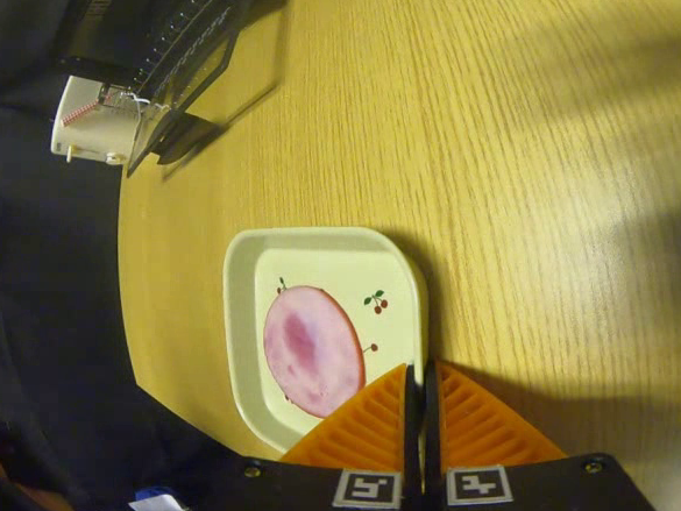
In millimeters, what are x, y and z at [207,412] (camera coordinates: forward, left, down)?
(344, 146, 187)

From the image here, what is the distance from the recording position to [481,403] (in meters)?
0.111

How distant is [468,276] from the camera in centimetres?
14.2

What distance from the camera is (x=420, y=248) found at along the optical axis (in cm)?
15.8

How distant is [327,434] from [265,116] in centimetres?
23.4

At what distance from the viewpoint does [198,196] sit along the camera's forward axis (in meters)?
0.331

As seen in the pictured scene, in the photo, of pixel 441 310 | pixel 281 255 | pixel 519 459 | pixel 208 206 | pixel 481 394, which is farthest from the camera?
pixel 208 206

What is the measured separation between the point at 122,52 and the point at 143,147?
0.554 feet

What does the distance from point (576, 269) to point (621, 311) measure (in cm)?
2.4

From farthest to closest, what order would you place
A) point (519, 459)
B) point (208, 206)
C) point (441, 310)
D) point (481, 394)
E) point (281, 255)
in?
1. point (208, 206)
2. point (281, 255)
3. point (441, 310)
4. point (481, 394)
5. point (519, 459)

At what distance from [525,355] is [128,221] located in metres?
0.650

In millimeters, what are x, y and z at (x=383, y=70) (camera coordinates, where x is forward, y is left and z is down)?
(171, -19, -109)

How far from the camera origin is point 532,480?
0.062 m

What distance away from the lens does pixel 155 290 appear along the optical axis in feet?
1.457

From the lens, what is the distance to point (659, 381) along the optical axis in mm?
87

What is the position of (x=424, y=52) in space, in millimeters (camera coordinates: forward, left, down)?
(153, -37, -111)

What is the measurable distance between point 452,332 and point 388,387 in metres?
0.039

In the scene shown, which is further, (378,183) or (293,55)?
(293,55)

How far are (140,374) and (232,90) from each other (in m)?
0.564

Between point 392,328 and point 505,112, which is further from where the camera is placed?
point 392,328

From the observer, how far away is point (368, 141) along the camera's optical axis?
179 millimetres

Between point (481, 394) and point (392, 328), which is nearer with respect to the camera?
point (481, 394)

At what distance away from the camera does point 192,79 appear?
25.4 cm
